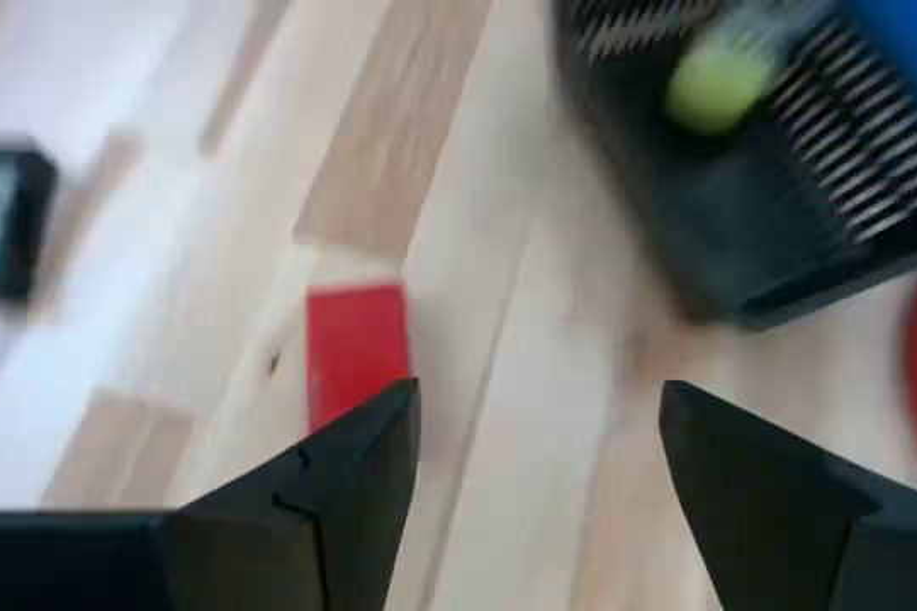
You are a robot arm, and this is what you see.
Aligning with the black slatted plastic basket at 797,211. Lateral correction? Vertical correction? Right 12.0 centimeters and up 1.2 centimeters.
Which direction and how far sideways to align the fingertips with the red block at 359,355? Left 5.5 centimeters.
Along the gripper's forward direction, how far do the fingertips have left to the black slatted plastic basket at 797,211? 13.9 centimeters.
Ignoring left-right and up-down, how far ahead of the fingers along the gripper's pointing direction is the red block at 359,355? 7.5 centimeters.
